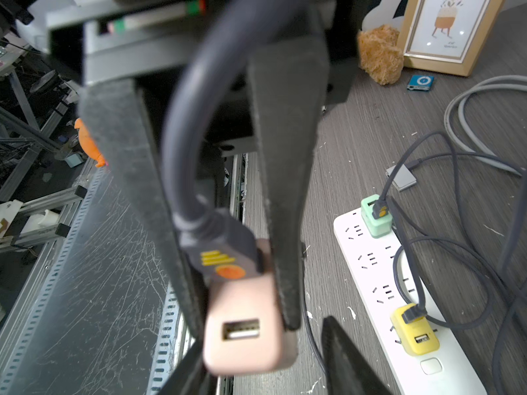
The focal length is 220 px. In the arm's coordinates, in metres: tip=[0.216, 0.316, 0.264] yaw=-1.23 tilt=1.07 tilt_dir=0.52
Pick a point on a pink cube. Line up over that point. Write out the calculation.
Pink cube: at (248, 338)
Where the gripper would land: (277, 325)
Error right in the image: about 0.000 m
Error up in the image: about -0.006 m
Image right, in the arm's axes = (cos(yaw), sin(yaw)) = (cos(-1.23), sin(-1.23)) = (0.334, -0.942)
Image up, in the arm's axes = (-sin(yaw), cos(yaw)) = (0.942, 0.334)
Move = error right * image right + error up * image up = 0.000 * (0.334, -0.942) + (-0.006) * (0.942, 0.334) = (-0.006, -0.002) m
Goal = tip + move = (0.216, 0.316) + (-0.006, -0.002) = (0.210, 0.314) m
Distance to move = sqrt((-0.006)^2 + (-0.002)^2) = 0.006 m
Lined up already (within 0.02 m)? 0.006 < 0.02, so yes
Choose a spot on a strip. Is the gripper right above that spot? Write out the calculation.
Strip: at (354, 252)
Where the gripper would land: (277, 325)
Error right in the image: about 0.044 m
Error up in the image: about 0.102 m
Image right, in the arm's axes = (cos(yaw), sin(yaw)) = (cos(-1.23), sin(-1.23)) = (0.334, -0.942)
Image up, in the arm's axes = (-sin(yaw), cos(yaw)) = (0.942, 0.334)
Move = error right * image right + error up * image up = 0.044 * (0.334, -0.942) + 0.102 * (0.942, 0.334) = (0.111, -0.007) m
Goal = tip + move = (0.216, 0.316) + (0.111, -0.007) = (0.327, 0.309) m
Distance to move = sqrt(0.111^2 + (-0.007)^2) = 0.111 m
Lined up (within 0.02 m)? 0.111 >= 0.02, so no
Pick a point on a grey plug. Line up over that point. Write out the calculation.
Grey plug: at (223, 254)
Where the gripper would land: (277, 325)
Error right in the image: about -0.003 m
Error up in the image: about 0.014 m
Image right, in the arm's axes = (cos(yaw), sin(yaw)) = (cos(-1.23), sin(-1.23)) = (0.334, -0.942)
Image up, in the arm's axes = (-sin(yaw), cos(yaw)) = (0.942, 0.334)
Move = error right * image right + error up * image up = -0.003 * (0.334, -0.942) + 0.014 * (0.942, 0.334) = (0.012, 0.008) m
Goal = tip + move = (0.216, 0.316) + (0.012, 0.008) = (0.228, 0.324) m
Distance to move = sqrt(0.012^2 + 0.008^2) = 0.014 m
Lined up already (within 0.02 m)? 0.014 < 0.02, so yes
